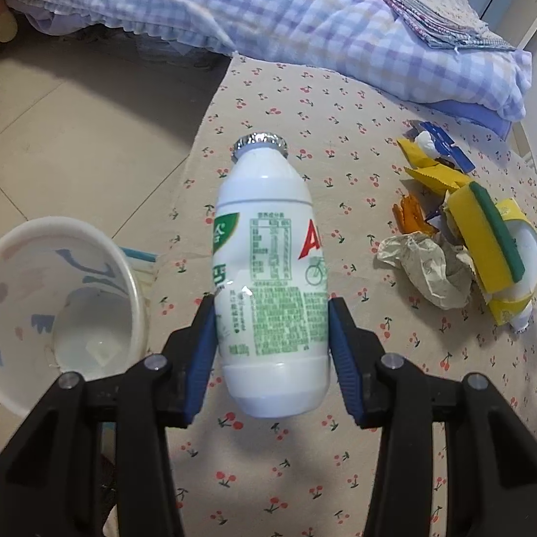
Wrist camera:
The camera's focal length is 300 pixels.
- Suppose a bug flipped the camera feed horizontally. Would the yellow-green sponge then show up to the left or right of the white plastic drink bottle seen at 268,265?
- left
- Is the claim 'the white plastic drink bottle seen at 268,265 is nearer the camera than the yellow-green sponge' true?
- yes
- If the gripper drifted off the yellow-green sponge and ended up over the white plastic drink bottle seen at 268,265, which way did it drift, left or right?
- left
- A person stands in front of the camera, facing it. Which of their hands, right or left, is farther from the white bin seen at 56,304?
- left
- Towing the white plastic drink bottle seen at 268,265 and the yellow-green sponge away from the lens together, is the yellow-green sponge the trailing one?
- no
